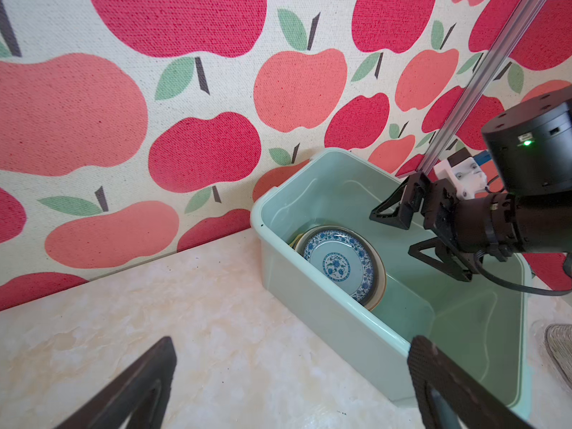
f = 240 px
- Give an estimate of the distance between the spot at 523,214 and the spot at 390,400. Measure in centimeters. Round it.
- Approximately 33 cm
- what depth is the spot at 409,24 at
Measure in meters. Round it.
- Approximately 0.43 m
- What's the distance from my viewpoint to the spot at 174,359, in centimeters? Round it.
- Approximately 10 cm
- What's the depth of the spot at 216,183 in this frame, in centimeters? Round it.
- Approximately 45 cm
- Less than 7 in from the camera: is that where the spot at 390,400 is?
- Nope
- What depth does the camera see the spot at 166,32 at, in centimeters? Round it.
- Approximately 28 cm
